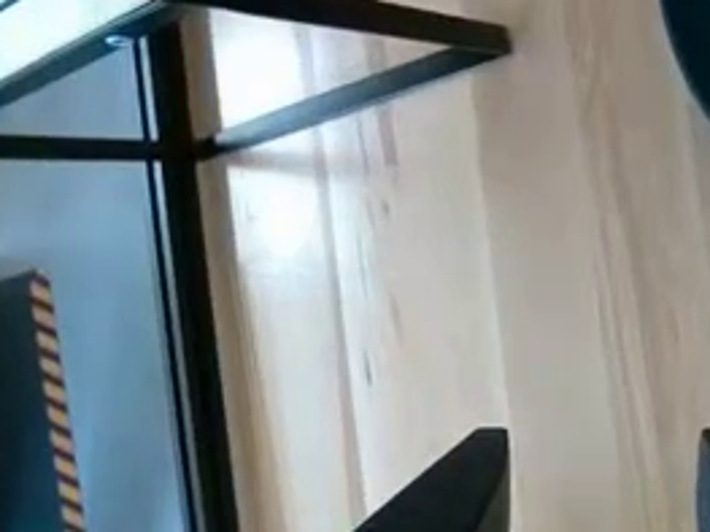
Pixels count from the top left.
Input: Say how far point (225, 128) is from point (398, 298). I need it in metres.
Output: They're about 0.141 metres apart.
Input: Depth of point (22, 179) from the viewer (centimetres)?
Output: Looks like 256.8 centimetres.
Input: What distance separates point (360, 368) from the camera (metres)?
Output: Roughly 0.404 metres.
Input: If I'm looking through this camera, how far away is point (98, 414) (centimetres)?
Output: It's about 233.5 centimetres away.
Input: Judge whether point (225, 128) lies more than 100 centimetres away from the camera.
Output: No.
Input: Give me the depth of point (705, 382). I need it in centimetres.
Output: It's roughly 28.2 centimetres from the lens.
